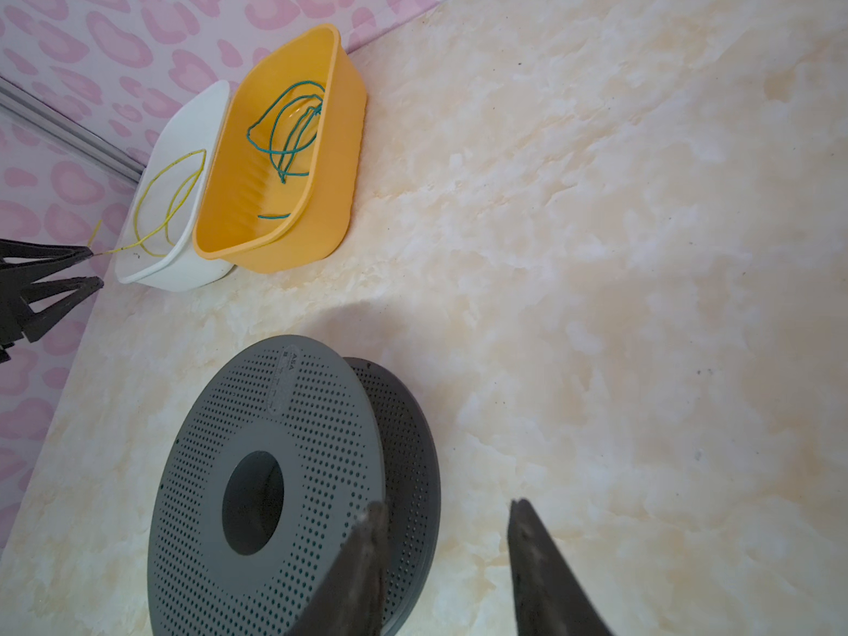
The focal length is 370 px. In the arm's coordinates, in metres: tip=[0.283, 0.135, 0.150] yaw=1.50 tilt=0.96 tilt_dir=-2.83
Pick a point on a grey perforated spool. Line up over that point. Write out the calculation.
Grey perforated spool: pixel (266, 494)
Going straight down, the gripper lands at: (555, 495)
Offset right in the picture ~ -0.200 m
Offset up in the picture ~ -0.001 m
Picture right, in the arm's axes = (cos(yaw), sin(yaw)) = (cos(1.50), sin(1.50)) = (0.071, 0.997)
Picture up, in the arm's axes = (-sin(yaw), cos(yaw)) = (-0.997, 0.071)
Move = offset right * picture right + offset up * picture up = -0.200 * (0.071, 0.997) + (-0.001) * (-0.997, 0.071) = (-0.013, -0.199) m
Goal = tip + move = (0.283, 0.135) + (-0.013, -0.199) = (0.270, -0.064) m
Length of the move = sqrt((-0.013)**2 + (-0.199)**2) = 0.199 m
Lined up before moving (within 0.02 m)? 0.199 >= 0.02, so no
